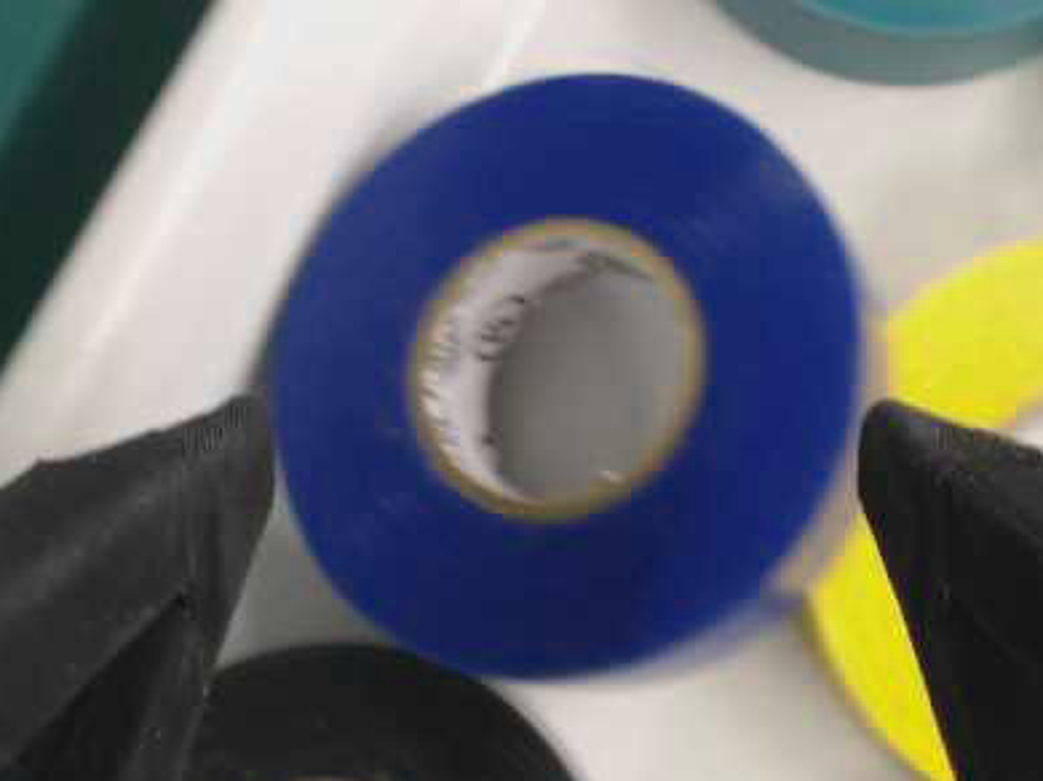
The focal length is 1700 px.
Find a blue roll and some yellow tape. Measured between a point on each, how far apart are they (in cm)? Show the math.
Blue roll: at (496, 584), depth ≈ 19.3 cm
Yellow tape: at (1041, 319), depth ≈ 20.6 cm
Gap in the image plane ≈ 7.3 cm
Depth gap = 20.6 - 19.3 = 1.3 cm
Straight-line distance = √(gap in the image plane² + depth gap²) = √(7.3² + 1.3²) = 7.4 cm
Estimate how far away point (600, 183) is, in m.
0.201
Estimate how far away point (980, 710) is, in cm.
13.7
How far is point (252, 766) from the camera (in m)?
0.201
